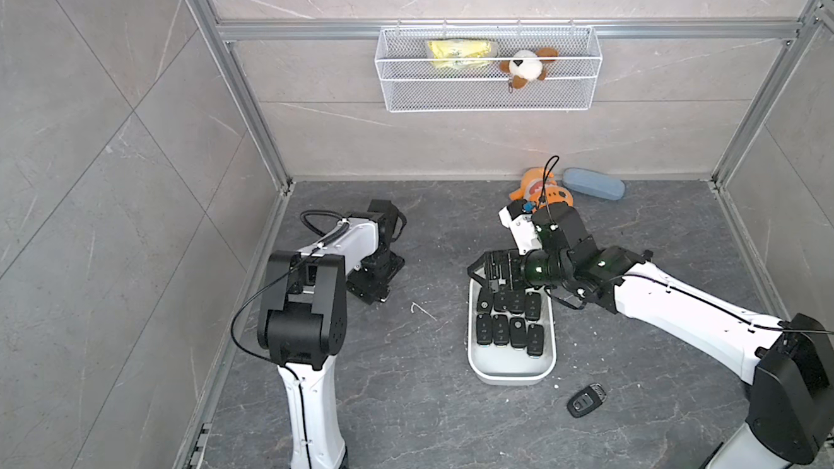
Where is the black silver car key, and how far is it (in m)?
(582, 402), 0.846 m
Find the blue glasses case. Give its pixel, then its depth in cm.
(593, 183), 117.9 cm
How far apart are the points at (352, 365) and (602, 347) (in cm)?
50.4
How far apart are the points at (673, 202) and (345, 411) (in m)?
0.911
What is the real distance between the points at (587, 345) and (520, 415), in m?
0.200
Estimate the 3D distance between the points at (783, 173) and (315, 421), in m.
1.067
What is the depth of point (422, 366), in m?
0.905
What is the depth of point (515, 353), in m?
0.915
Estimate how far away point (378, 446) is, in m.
0.816
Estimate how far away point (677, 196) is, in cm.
120.0
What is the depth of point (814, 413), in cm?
44.7
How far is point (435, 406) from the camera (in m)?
0.857
